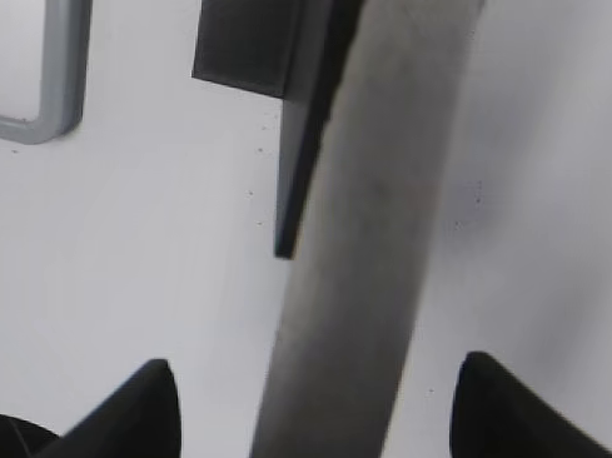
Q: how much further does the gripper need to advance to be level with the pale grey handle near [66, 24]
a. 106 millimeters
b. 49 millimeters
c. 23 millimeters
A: a
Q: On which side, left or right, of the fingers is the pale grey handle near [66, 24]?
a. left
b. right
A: a
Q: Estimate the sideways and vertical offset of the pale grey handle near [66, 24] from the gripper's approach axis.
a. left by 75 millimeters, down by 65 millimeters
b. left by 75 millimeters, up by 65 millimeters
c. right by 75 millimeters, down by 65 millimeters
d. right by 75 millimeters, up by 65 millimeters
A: b
